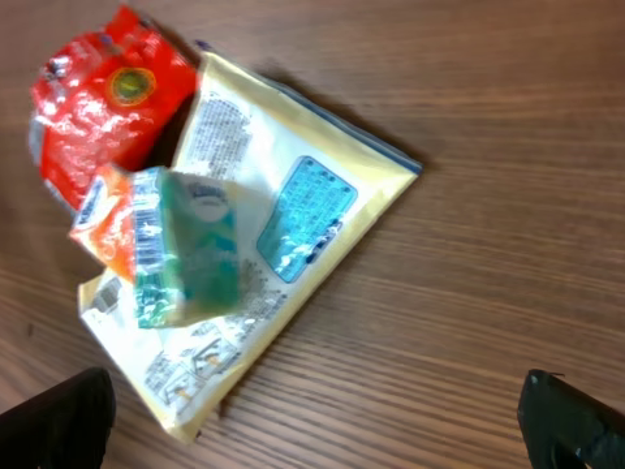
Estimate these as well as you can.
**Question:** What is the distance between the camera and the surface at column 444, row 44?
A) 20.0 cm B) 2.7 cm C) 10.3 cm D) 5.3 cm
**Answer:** A)

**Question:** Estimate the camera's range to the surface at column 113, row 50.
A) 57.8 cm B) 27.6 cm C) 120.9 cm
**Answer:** B)

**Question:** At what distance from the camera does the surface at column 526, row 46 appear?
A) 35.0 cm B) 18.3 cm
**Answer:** B)

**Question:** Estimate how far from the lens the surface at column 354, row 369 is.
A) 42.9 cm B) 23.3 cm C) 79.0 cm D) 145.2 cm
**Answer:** B)

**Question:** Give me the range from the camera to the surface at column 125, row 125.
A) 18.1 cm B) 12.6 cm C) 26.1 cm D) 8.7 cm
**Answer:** C)

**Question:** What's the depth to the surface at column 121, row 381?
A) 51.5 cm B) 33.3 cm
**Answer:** B)

